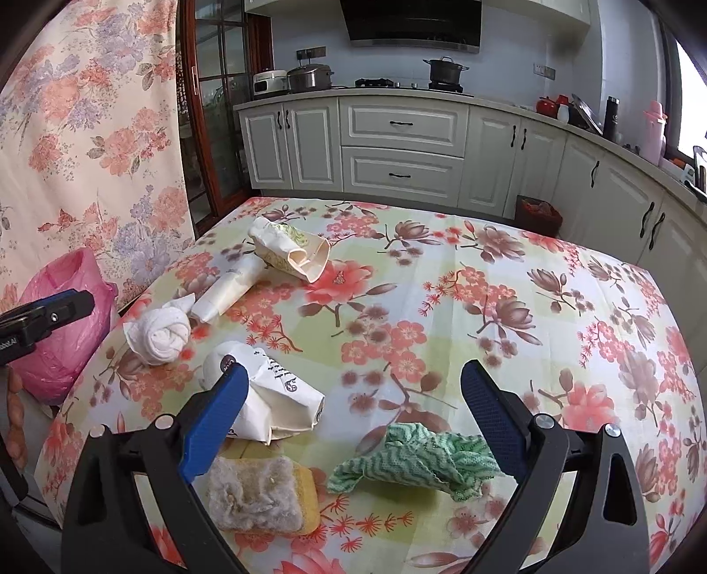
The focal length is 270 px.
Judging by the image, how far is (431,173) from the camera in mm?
1450

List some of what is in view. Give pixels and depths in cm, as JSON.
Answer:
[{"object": "sponge", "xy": [261, 494], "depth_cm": 11.5}, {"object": "whole green cloth", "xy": [420, 459], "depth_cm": 12.6}]

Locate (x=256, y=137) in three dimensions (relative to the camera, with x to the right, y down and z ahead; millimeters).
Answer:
(-691, -1083, 1597)

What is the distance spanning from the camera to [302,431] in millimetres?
163

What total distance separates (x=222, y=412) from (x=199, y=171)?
2.187 m

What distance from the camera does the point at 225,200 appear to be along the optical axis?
188.3 centimetres

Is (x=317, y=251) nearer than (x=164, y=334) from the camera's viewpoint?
No

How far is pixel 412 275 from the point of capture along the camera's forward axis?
0.292m

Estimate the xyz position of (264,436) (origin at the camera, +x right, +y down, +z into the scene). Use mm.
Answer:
(-55, 88, 143)

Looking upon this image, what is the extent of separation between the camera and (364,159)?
1.521 m

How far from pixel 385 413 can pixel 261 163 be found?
1.990 meters

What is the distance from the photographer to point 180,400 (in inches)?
7.35

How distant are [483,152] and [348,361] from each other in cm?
151.4

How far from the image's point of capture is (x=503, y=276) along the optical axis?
28.7 centimetres

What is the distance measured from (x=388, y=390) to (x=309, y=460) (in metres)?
0.079

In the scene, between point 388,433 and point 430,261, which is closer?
point 388,433

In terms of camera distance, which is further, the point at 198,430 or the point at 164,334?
the point at 164,334

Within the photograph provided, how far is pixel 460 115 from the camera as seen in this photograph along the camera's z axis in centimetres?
116.2
